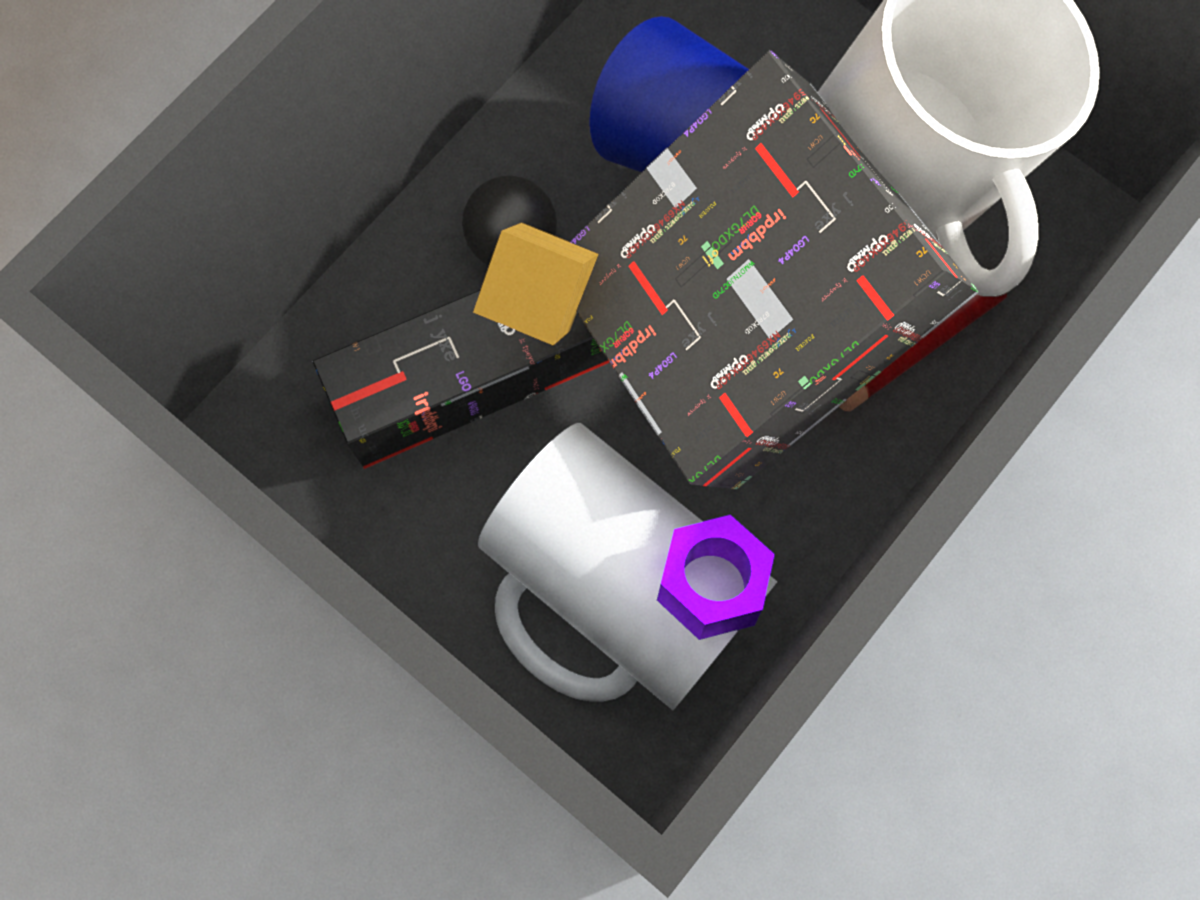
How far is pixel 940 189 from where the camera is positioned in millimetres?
500

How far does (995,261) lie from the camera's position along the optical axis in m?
0.636

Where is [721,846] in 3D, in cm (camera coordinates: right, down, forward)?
(5.2, 16.8, 57.1)

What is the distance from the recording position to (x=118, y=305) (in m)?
0.504

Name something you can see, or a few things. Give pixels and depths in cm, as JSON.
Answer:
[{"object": "mug", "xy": [978, 96], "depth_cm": 56.0}, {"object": "box", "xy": [759, 277], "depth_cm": 49.2}]

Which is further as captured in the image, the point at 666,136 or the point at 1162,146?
the point at 1162,146

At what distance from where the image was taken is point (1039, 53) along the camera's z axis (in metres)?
0.519

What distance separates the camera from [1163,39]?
0.549 m

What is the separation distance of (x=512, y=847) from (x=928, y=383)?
0.279 m

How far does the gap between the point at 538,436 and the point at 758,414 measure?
152 millimetres

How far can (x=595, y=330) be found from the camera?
526 mm

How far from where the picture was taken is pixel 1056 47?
0.509 metres

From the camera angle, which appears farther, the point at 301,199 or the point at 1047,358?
the point at 301,199

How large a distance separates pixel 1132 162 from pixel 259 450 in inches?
16.66

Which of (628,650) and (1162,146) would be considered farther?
(1162,146)

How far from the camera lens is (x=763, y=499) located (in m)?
0.606

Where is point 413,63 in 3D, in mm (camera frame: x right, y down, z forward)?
(-79, -163, 568)

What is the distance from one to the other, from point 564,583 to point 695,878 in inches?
5.69
